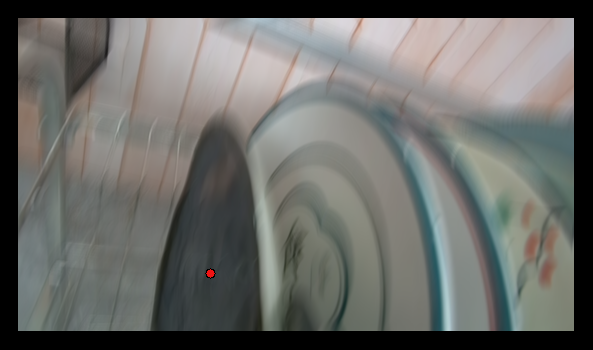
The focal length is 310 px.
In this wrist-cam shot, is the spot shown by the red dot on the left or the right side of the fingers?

Left

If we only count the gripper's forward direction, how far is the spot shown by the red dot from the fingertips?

Approximately 3.9 centimeters

